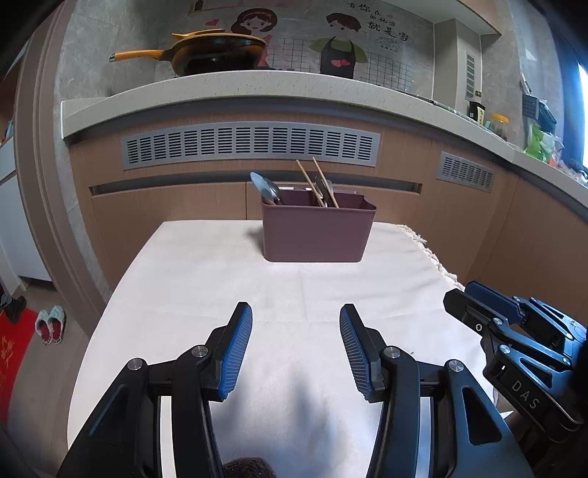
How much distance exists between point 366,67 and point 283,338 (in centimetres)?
111.6

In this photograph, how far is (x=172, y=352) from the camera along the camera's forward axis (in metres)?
0.218

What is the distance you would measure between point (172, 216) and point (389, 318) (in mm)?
496

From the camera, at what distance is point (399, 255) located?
1.397ft

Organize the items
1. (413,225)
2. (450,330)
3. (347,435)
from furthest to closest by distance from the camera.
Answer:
(413,225) → (450,330) → (347,435)

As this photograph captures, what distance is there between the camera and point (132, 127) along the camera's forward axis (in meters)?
0.347

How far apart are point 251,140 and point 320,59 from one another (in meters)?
0.712

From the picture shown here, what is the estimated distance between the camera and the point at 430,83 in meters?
0.783

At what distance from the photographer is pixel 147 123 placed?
35.3cm

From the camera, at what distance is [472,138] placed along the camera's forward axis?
0.413 metres

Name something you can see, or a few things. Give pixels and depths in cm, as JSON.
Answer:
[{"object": "small desk", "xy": [191, 294], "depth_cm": 30.0}, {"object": "mauve rectangular plastic utensil caddy", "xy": [316, 234], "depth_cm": 35.9}]

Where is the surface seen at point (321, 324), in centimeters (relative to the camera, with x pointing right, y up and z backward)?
(3.3, -9.8, -27.9)

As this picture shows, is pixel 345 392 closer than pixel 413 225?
Yes

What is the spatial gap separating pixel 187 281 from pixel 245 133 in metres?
0.301

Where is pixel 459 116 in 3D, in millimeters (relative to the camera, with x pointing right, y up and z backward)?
(419, 337, -387)

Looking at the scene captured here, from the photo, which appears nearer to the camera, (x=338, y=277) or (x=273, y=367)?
(x=273, y=367)

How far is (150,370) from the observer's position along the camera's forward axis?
0.213 ft

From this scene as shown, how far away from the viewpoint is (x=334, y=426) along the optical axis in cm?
16.7
